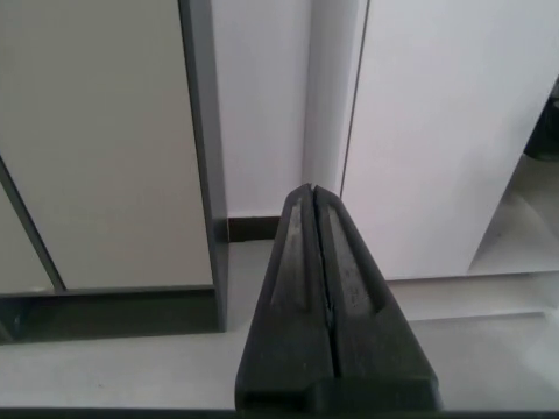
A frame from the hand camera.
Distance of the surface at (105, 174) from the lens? It's 46.4 cm away.
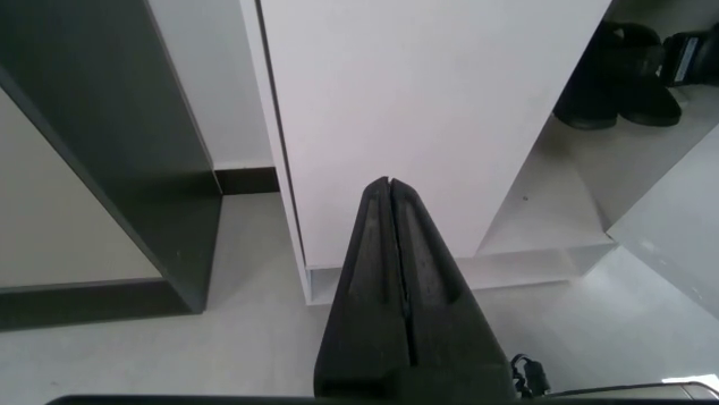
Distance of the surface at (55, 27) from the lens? It's 30.1 cm away.
